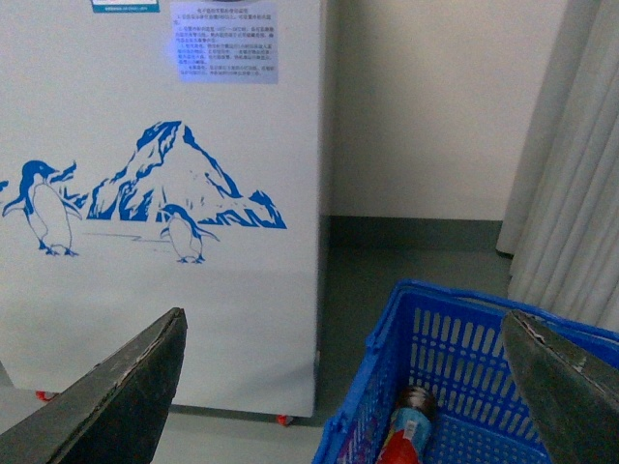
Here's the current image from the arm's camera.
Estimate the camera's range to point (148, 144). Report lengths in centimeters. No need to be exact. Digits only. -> 42
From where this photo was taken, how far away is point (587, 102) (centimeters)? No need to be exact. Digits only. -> 75
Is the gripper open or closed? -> wide open
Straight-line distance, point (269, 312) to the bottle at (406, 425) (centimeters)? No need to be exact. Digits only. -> 28
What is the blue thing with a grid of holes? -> a plastic basket or crate
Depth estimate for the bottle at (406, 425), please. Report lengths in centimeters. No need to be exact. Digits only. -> 57
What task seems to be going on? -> The gripper seems to be picking up or putting down an item at a container, though which one isn't clear.
